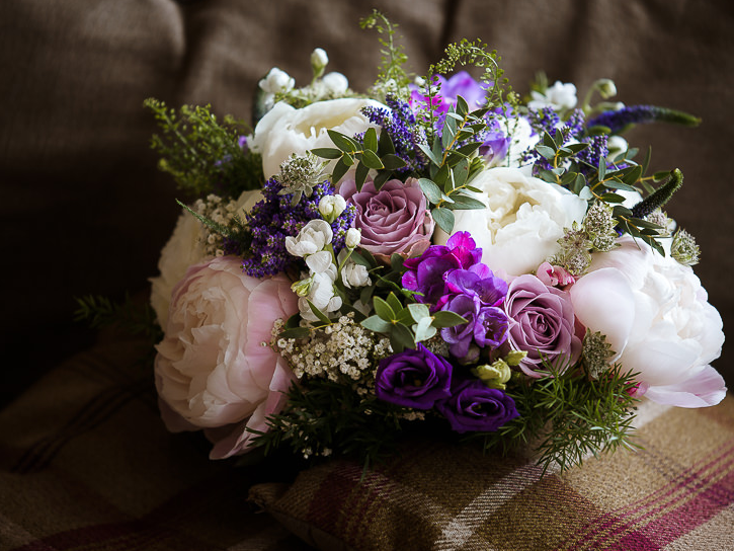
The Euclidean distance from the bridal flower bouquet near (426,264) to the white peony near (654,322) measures 0.119 m.
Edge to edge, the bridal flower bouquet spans 0.282 m.
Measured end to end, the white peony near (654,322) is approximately 0.096 m.
